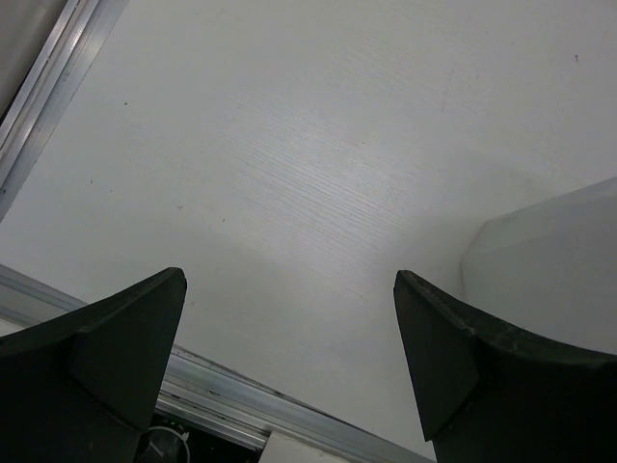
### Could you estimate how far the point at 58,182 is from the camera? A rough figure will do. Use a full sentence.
The distance from the camera to the point at 58,182 is 40 centimeters.

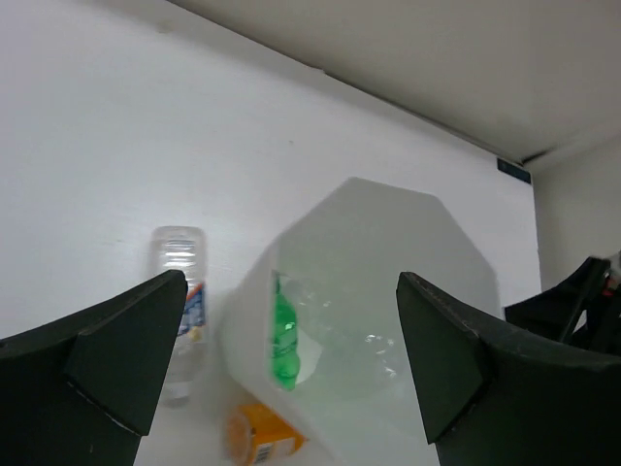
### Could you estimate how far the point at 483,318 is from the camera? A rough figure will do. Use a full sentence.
The distance from the camera to the point at 483,318 is 9 centimeters.

